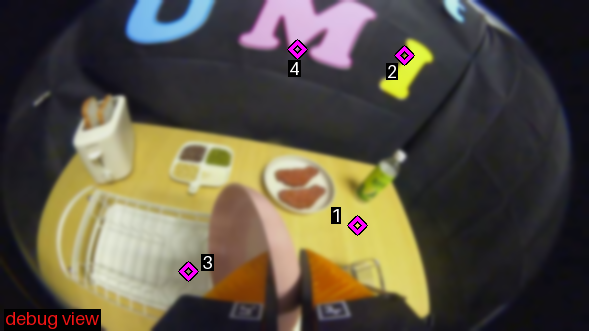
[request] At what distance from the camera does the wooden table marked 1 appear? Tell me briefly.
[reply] 49.9 cm, roughly.
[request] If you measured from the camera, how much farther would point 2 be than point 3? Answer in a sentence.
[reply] Point 2 sits 24.5 cm further back.
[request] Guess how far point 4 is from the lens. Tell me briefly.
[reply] Roughly 47.5 cm.
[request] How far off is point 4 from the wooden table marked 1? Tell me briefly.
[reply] Roughly 60.4 cm.
